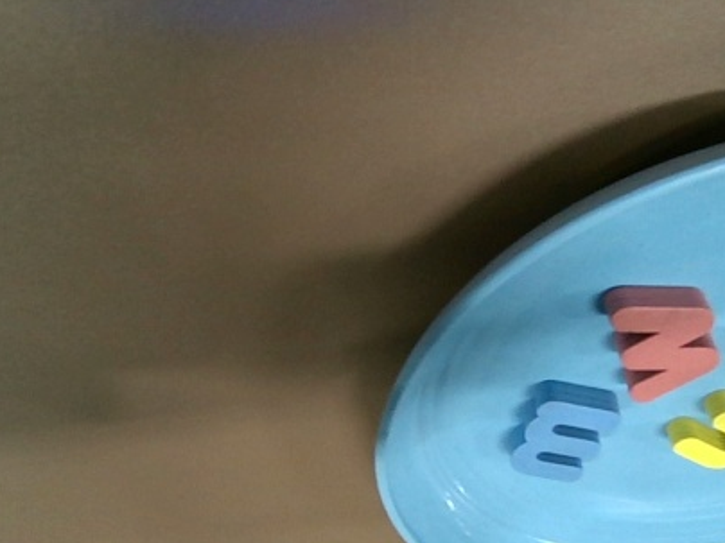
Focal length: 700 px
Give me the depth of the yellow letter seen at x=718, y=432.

8.1 in.

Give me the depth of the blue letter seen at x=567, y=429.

8.0 in.

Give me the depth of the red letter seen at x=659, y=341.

6.9 in.

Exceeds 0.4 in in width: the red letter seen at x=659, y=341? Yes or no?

Yes.

